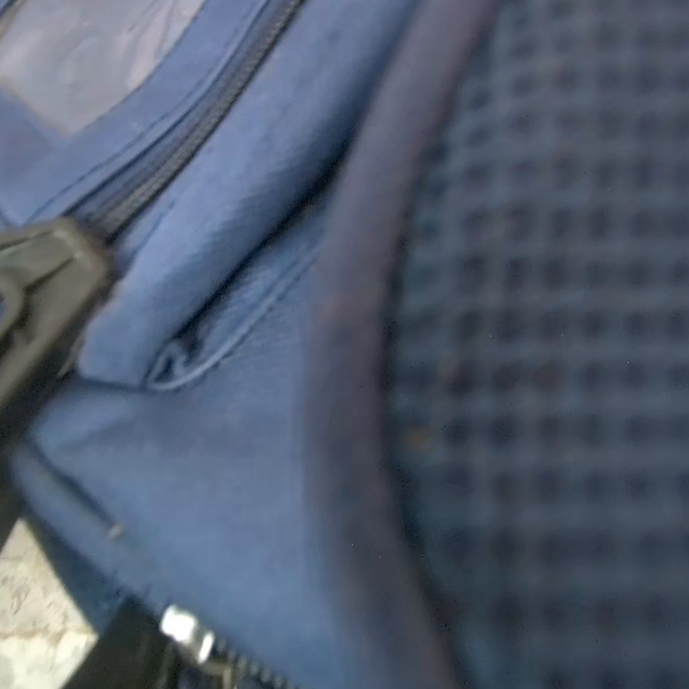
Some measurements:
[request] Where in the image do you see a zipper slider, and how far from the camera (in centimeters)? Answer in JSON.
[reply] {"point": [187, 634], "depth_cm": 6.7}
